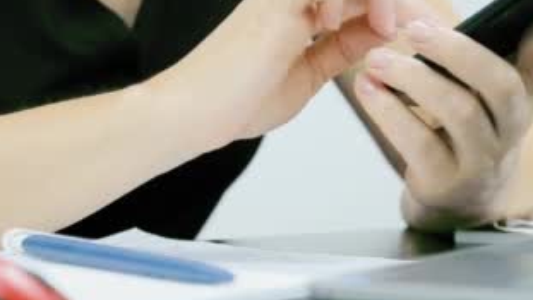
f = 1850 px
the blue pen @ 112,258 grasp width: 1.1 centimetres
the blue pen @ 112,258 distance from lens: 80.5 centimetres
